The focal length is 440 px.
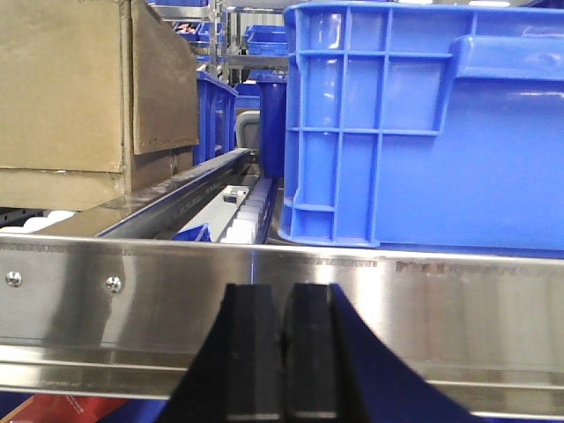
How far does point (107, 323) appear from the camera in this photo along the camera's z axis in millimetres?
243

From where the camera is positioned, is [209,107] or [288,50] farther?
[209,107]

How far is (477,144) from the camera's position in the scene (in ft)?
0.939

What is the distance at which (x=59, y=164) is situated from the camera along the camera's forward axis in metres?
0.385

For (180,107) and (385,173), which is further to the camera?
(180,107)

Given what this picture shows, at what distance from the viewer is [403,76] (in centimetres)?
27.9

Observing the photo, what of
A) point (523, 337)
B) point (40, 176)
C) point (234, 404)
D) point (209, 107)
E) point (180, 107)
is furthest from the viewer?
point (209, 107)

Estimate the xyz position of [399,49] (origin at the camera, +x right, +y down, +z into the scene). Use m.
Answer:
(0.074, -0.093, 0.275)

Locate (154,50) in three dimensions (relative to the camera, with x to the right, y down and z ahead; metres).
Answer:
(-0.129, -0.148, 0.440)

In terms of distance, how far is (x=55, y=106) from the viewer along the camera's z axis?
37.7 cm

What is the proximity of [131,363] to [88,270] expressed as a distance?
2.27 inches

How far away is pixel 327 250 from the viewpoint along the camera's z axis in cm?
23.6

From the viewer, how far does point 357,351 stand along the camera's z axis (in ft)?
0.268

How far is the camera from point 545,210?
11.55 inches

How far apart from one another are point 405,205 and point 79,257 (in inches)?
8.05

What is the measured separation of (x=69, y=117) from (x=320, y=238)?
0.245 metres

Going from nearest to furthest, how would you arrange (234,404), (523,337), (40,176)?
(234,404)
(523,337)
(40,176)

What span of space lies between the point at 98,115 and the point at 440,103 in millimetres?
279

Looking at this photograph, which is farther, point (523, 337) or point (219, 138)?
point (219, 138)

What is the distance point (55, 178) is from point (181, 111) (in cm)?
20.9

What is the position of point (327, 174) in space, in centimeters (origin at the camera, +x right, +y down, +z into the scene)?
(3.0, -1.5, 29.4)

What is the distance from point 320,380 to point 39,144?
15.05 inches

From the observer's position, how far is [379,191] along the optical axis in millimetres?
293
